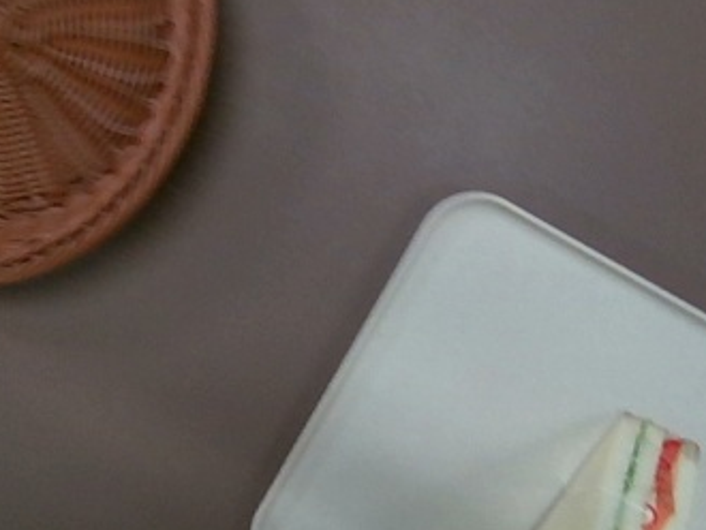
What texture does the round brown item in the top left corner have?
Woven, like wicker
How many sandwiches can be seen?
One
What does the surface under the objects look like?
Plain, greyish brown
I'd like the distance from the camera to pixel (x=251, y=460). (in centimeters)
~50.0 centimetres
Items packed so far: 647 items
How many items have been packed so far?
647 items
